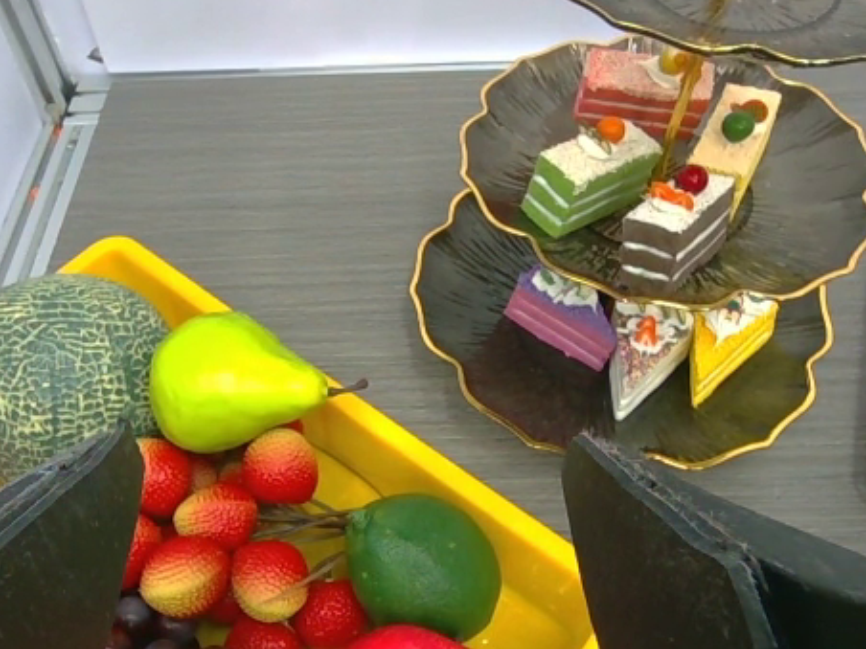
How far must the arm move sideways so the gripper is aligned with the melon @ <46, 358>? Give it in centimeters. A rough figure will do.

15 cm to the left

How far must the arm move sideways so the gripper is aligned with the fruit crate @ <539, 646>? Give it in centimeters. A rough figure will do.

9 cm to the right

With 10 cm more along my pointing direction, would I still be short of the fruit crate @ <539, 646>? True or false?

false

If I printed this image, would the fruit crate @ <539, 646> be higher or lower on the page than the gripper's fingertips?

lower

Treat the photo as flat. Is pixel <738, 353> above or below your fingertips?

above

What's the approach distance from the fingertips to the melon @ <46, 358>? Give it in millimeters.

146 mm

